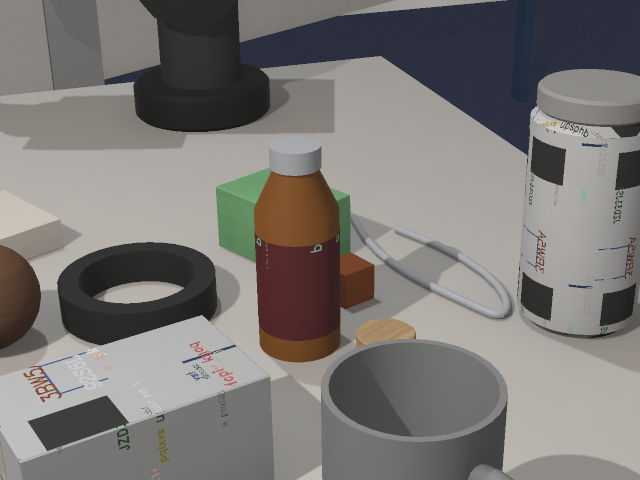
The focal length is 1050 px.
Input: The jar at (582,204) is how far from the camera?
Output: approx. 24.1 in
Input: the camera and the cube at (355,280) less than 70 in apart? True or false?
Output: true
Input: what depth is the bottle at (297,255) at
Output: approx. 23.7 in
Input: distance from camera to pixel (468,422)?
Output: approx. 17.3 in
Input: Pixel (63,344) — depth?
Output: approx. 25.8 in
